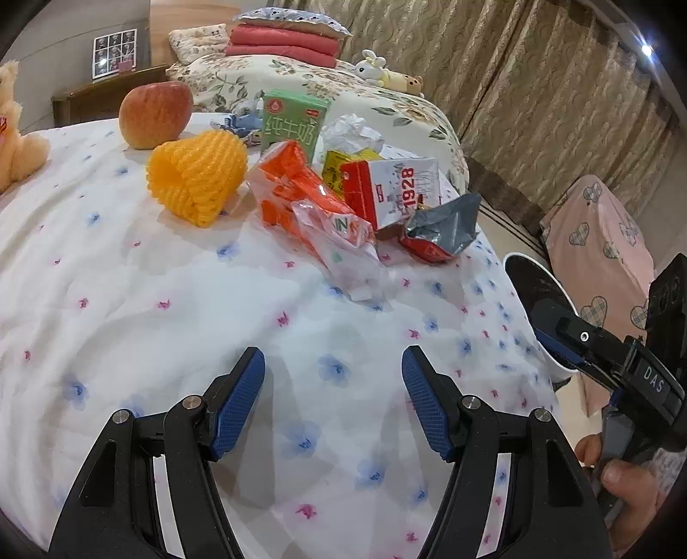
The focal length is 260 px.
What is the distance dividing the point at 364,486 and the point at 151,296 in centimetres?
14.7

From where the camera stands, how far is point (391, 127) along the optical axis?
0.774 metres

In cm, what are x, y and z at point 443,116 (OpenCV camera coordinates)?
(53.2, -78.5, 99.6)

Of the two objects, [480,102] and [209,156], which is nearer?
[209,156]

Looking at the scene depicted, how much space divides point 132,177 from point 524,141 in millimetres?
2207

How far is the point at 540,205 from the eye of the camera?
1.577m

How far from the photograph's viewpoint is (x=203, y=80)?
2.686ft

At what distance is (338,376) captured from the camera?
128 millimetres

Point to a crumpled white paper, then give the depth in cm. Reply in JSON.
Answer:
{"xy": [352, 133], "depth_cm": 22.8}

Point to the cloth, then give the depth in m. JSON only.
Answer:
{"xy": [129, 310], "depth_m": 0.115}

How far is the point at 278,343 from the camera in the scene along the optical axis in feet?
0.429

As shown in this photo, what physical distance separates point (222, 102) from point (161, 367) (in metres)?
1.166

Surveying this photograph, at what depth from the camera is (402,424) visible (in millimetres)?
118

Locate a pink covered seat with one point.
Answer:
[601,241]

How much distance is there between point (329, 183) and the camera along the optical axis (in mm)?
216

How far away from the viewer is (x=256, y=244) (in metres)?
0.171

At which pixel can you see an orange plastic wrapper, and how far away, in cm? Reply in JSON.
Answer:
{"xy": [309, 202], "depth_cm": 15.2}

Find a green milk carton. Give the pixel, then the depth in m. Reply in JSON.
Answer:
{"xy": [294, 121], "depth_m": 0.173}

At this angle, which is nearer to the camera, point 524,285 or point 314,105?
point 314,105

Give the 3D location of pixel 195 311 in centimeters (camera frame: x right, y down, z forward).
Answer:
(-7.2, 1.5, 12.8)

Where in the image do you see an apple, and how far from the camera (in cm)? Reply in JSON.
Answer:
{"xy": [155, 114], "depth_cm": 18.6}

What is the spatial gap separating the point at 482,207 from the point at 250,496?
208.3 cm

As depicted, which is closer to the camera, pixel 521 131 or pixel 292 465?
pixel 292 465
